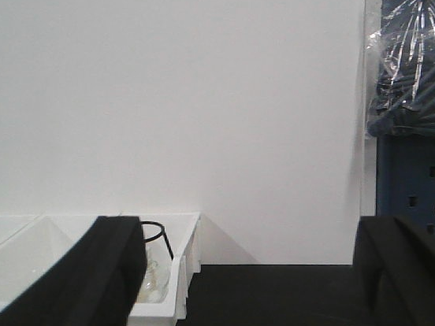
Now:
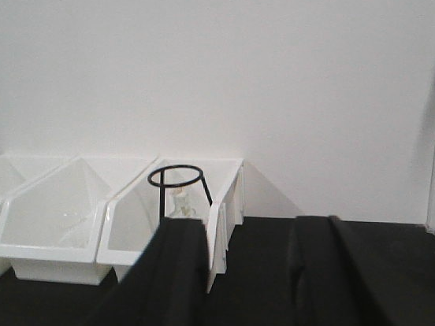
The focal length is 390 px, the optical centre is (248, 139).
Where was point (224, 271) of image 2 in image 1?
[185, 316]
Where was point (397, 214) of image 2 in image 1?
[333, 257]
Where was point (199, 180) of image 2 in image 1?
[161, 236]
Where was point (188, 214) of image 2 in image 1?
[151, 266]
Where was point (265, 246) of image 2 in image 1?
[220, 292]
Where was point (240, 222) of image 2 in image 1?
[198, 270]
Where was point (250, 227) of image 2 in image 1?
[208, 274]
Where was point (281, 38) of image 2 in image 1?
[232, 111]
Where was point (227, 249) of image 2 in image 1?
[187, 296]
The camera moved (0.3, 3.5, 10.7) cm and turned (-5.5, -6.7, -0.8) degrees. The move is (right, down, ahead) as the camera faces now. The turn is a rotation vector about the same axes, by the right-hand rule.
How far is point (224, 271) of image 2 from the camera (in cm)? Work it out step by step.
In image 1: (185, 316)
Lens distortion: small
With the camera's turn undone = (185, 316) rotated by (5.5, 6.7, 0.8) degrees = (231, 270)
Shift in x = 231 - 224 = 7 px, too small to triangulate
Depth ≈ 55.2 cm
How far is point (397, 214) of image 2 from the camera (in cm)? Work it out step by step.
In image 1: (333, 257)
Lens distortion: small
With the camera's turn undone = (333, 257) rotated by (5.5, 6.7, 0.8) degrees = (378, 222)
Shift in x = 378 - 397 = -19 px
Pixels from centre = 378 - 248 = 130 px
Depth = (focal length * move right - pixels from centre * move ahead) / shift = (390 * 0.3 - 130 * 10.7) / (-19) = (117 - 1391) / (-19) = -1274 / (-19) = 67.1 cm
